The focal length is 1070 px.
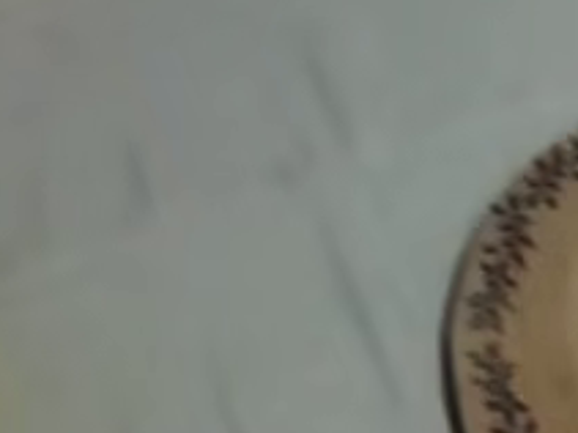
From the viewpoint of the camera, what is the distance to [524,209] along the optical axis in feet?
1.738

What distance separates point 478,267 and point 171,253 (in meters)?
0.159

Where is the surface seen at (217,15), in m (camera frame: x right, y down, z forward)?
(-0.044, -0.123, 0.641)

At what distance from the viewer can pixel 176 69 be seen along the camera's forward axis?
0.622 m

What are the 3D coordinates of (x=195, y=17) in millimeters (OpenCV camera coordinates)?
(-57, -121, 641)

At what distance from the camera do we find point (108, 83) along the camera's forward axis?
62.5 centimetres

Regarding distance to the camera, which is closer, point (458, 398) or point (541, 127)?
point (458, 398)

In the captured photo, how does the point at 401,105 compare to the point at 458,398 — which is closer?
the point at 458,398

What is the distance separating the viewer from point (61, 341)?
534mm

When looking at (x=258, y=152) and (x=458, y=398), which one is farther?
(x=258, y=152)

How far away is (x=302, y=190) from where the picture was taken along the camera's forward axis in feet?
1.850

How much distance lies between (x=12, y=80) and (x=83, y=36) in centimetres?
5.2

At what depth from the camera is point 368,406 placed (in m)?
0.492

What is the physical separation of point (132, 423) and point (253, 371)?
64 mm

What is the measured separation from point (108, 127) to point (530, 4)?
0.260 metres

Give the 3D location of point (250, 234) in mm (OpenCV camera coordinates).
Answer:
(-20, 9, 555)

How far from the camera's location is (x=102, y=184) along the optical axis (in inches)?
23.03

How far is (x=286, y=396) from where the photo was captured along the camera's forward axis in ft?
1.645

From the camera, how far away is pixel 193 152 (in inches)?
23.17

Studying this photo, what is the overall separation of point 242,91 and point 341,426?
0.212 meters

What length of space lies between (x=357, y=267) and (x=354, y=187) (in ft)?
0.161
